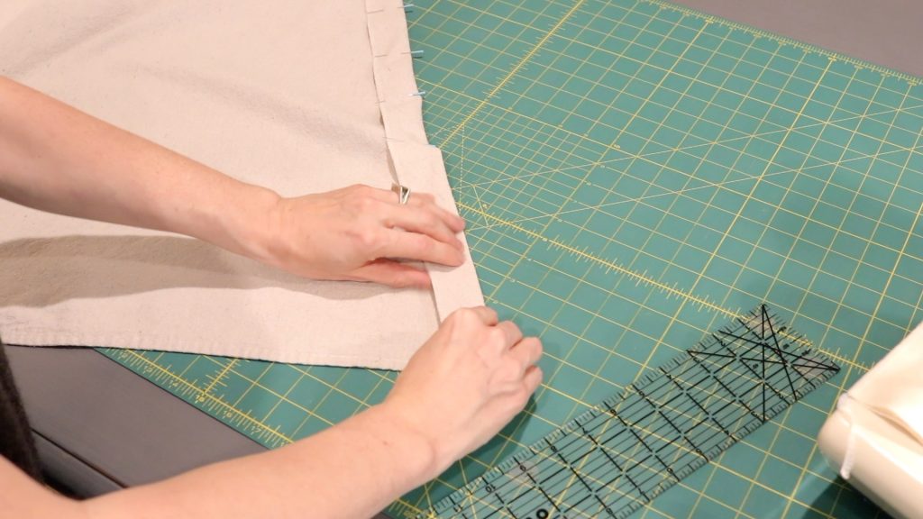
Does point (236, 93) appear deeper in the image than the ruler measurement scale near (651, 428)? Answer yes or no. yes
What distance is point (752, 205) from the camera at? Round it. 108 cm
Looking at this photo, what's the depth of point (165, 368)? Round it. 101 cm
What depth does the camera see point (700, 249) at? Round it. 105 cm
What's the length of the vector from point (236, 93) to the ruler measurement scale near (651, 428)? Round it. 52 cm
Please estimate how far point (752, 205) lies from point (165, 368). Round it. 51 cm
